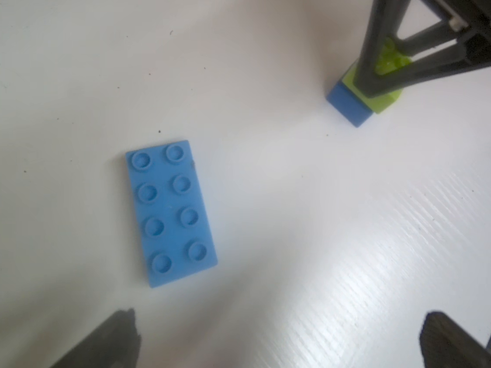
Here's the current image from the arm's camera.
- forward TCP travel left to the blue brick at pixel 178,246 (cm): 4
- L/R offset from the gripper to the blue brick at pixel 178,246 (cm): left 5
